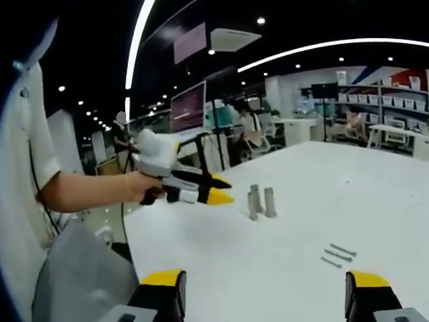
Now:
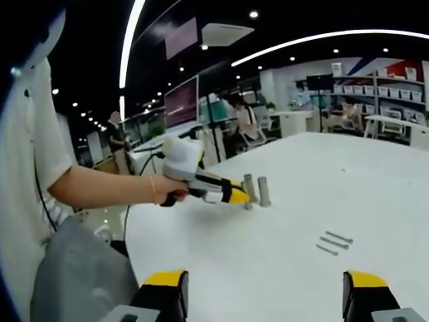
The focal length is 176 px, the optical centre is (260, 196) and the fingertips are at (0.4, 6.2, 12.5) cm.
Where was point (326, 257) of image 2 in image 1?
[329, 269]
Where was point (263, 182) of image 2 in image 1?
[269, 193]
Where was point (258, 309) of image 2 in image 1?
[260, 317]
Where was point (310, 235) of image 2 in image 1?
[315, 247]
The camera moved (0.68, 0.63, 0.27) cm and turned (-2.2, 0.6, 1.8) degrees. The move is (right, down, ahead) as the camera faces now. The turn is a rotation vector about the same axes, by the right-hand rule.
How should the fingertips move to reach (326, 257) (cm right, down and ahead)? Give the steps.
In image 1: (329, 269)
Lens distortion: too large to triangulate
Estimated depth ≈ 23.9 cm
Right of the camera ≈ 9.9 cm
Down from the camera ≈ 9.1 cm
From the fingertips = (right, down, depth) - fingertips = (9.9, 9.1, 23.9) - (0.4, 6.2, 12.5) = (9.5, 2.9, 11.4) cm
Between the fingers? no
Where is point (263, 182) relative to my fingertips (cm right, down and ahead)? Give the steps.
In image 1: (269, 193)
Lens distortion: small
Without the rotation = (269, 193) rotated by (2.2, -0.6, -1.8) degrees = (267, 186)
Disparity in x = 267 - 263 = 4 px, too small to triangulate
Estimated depth ≈ 36.4 cm
Right of the camera = (x - centre x) · depth / focal length = (263 - 260) · 36.4 / 176 = 0.6 cm
Down from the camera = (y - centre y) · depth / focal length = (182 - 196) · 36.4 / 176 = -2.9 cm
From the fingertips = (right, down, depth) - fingertips = (0.6, -2.9, 36.4) - (0.4, 6.2, 12.5) = (0.2, -9.1, 23.9) cm
Between the fingers? no
